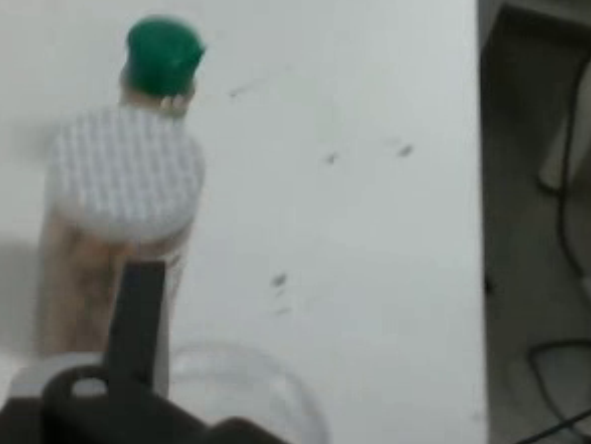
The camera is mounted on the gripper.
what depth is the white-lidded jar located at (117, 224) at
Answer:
47.7 centimetres
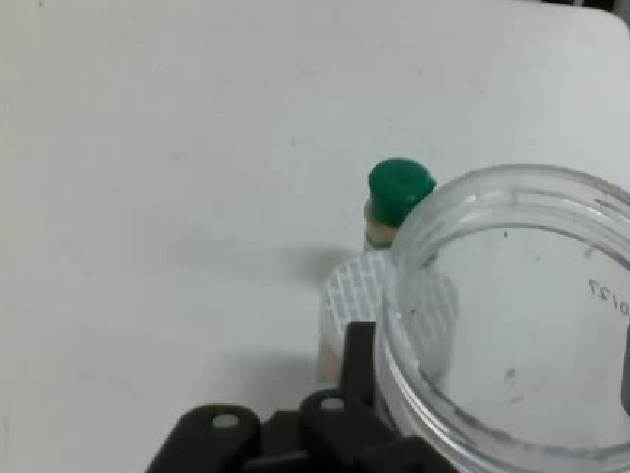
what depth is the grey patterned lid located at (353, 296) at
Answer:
41.2 centimetres
